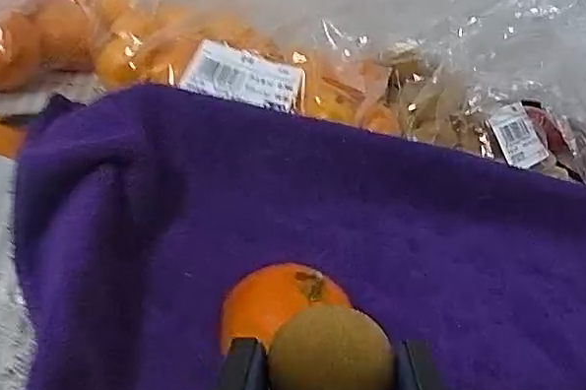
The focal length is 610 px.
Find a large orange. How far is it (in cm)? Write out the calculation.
Position in the image: (269, 294)
Endpoints: (221, 330), (325, 275)
Span in pixels = √((325 - 221)² + (330 - 275)²) = 118 px
Real span ≈ 3.6 cm
Distance from the camera = focal length × real span / span in pixels = 610 × 3.6 / 118 = 18.6 cm
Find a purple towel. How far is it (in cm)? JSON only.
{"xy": [548, 294], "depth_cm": 27.4}
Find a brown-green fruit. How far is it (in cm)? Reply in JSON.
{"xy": [329, 361], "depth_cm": 11.2}
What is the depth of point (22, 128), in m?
0.254
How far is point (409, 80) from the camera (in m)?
0.342
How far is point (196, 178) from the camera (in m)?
0.251
